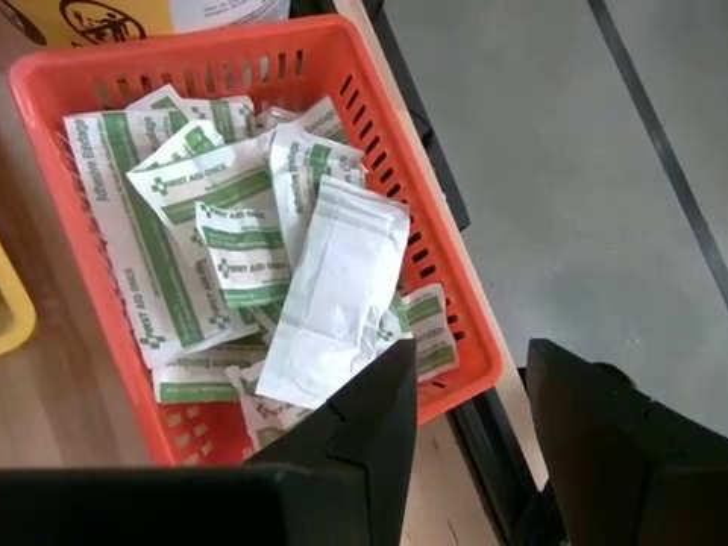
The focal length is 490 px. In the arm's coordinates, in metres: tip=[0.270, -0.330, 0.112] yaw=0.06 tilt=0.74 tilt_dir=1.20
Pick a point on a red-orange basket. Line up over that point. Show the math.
Red-orange basket: pixel (446, 281)
Going straight down, the gripper lands at: (360, 387)
Gap right in the image ≈ 0.019 m
Gap up in the image ≈ 0.037 m
Image right, in the arm's axes = (cos(yaw), sin(yaw)) = (cos(0.06), sin(0.06)) = (0.998, 0.060)
Image up, in the arm's axes = (-sin(yaw), cos(yaw)) = (-0.060, 0.998)
Move = gap right · image right + gap up · image up = 0.019 · (0.998, 0.060) + 0.037 · (-0.060, 0.998) = (0.017, 0.038) m
Goal = tip + move = (0.270, -0.330) + (0.017, 0.038) = (0.287, -0.292) m
Length of the move = √(0.017² + 0.038²) = 0.042 m
Lined up to begin with (within 0.02 m)? 0.042 ≥ 0.02, so no
